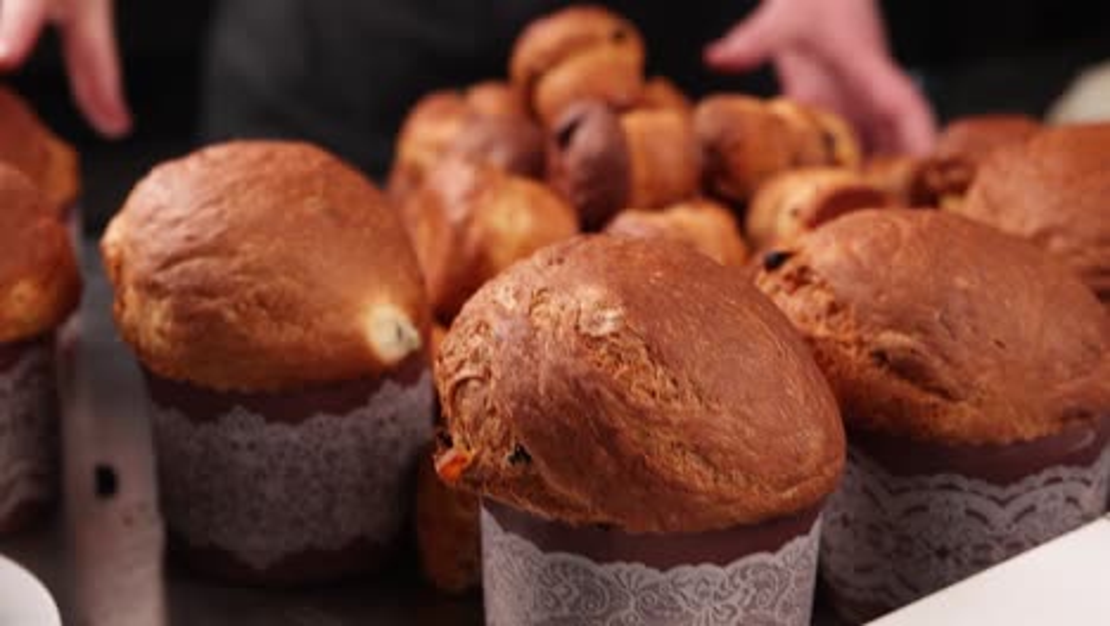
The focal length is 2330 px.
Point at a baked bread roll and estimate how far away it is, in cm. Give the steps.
Location: (273, 359)
Edges: (235, 145), (316, 582)
Span in pixels = √((316 - 235)² + (582 - 145)²) = 444 px
Real span ≈ 14.2 cm
Depth = focal length × real span / span in pixels = 2330 × 14.2 / 444 = 74.5 cm
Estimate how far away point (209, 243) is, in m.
0.728
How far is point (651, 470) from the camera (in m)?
0.630
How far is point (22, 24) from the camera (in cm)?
90.7
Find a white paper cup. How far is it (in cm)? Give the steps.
Location: (288, 475)
Edges: (160, 492), (416, 458)
Span in pixels = √((416 - 160)² + (492 - 458)²) = 258 px
Real span ≈ 8.4 cm
Depth = focal length × real span / span in pixels = 2330 × 8.4 / 258 = 75.9 cm
